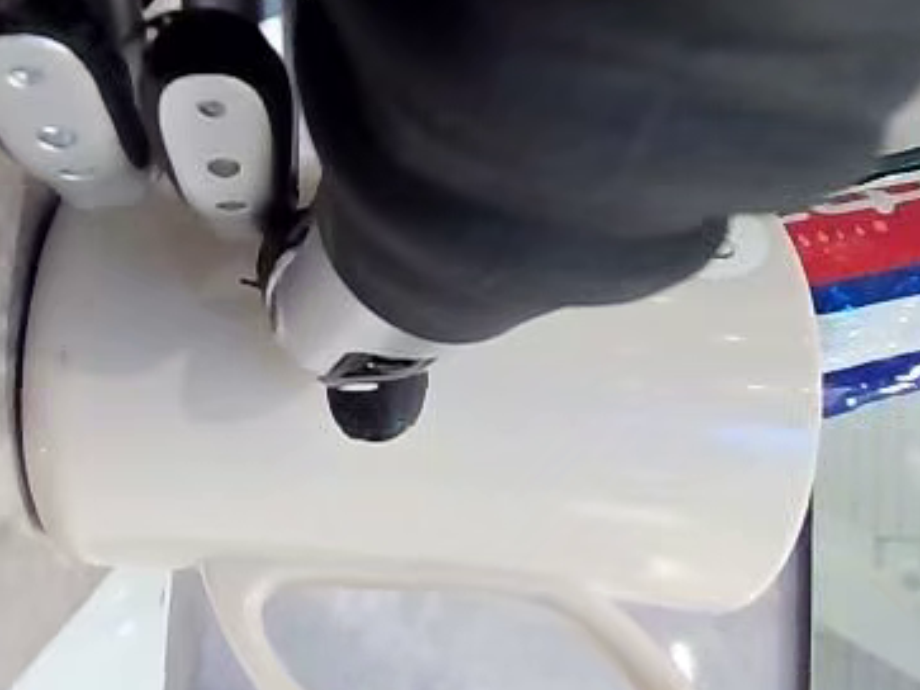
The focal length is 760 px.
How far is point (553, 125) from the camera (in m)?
0.068
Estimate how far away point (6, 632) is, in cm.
15.8
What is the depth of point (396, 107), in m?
0.073
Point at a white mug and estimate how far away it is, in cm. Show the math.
Position in the image: (604, 455)
Opposite edges: (40, 509), (797, 531)
Apparent size = sqrt((797 - 40)^2 + (531 - 509)^2) = 757 px
Actual size ≈ 14.8 cm
Distance from the camera = focal length * actual size / apparent size = 760 * 14.8 / 757 = 14.9 cm
